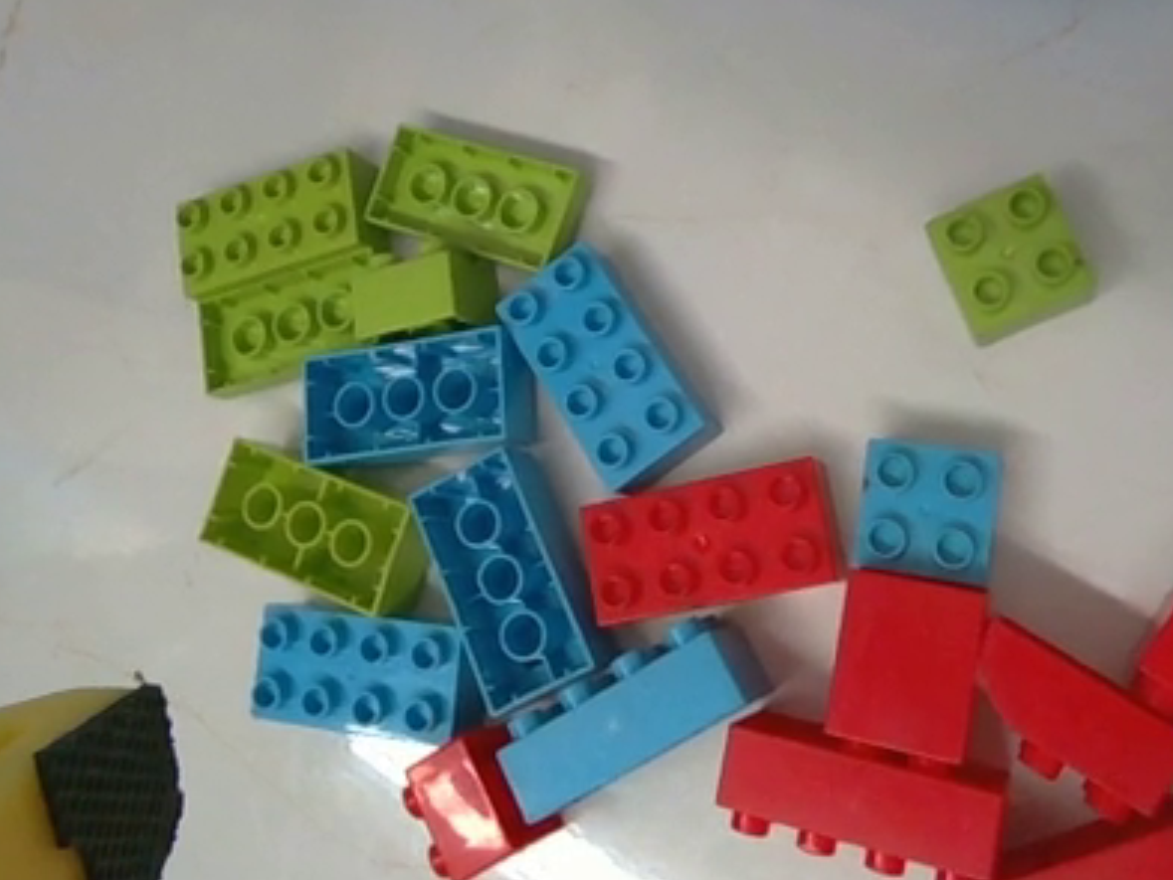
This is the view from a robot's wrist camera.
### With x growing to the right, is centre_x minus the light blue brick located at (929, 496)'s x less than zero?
yes

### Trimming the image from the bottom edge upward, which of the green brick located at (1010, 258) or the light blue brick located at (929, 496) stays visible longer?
the green brick

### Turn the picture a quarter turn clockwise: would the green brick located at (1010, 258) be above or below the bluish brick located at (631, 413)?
below

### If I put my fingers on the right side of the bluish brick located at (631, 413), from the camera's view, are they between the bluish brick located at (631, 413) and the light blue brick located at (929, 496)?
yes

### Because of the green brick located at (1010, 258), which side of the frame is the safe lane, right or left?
left

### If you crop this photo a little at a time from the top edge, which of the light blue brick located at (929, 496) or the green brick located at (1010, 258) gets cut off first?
the green brick

